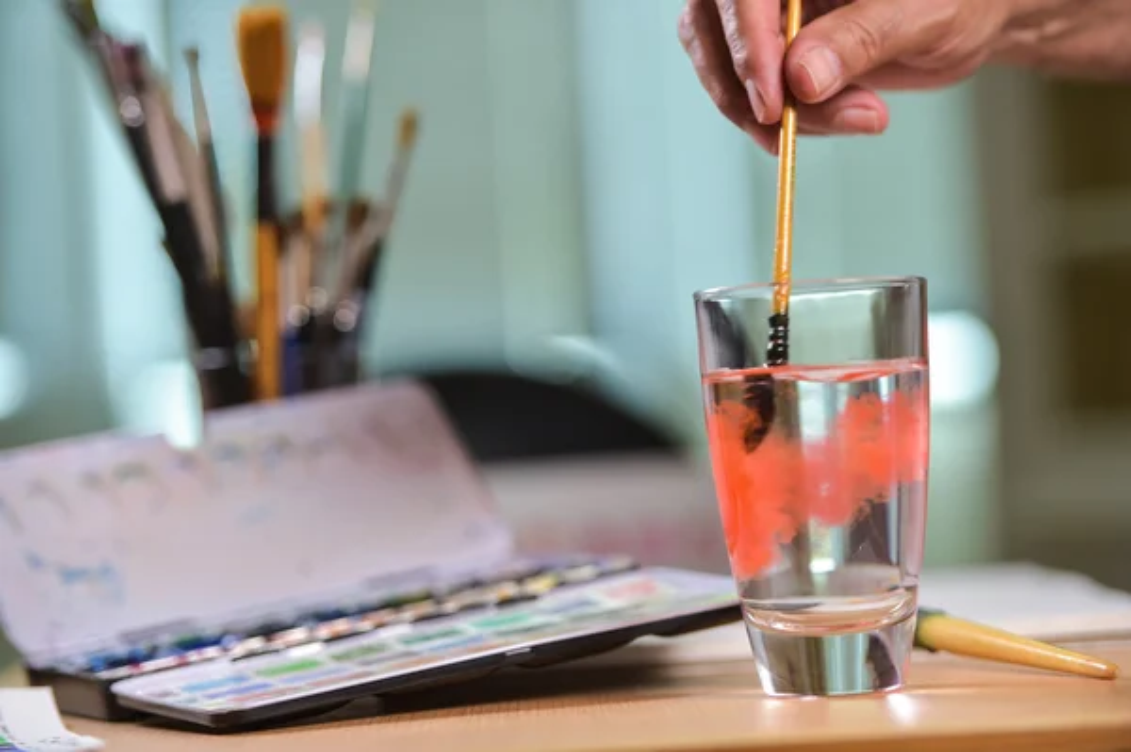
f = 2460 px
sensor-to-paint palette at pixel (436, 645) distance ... 79.3 cm
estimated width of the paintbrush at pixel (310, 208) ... 1.1 cm
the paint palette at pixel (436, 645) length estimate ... 19.6 cm
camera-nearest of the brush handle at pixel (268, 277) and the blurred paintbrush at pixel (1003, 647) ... the blurred paintbrush
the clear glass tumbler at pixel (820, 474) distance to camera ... 73.1 cm
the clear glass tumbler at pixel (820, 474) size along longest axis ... 12.3 cm
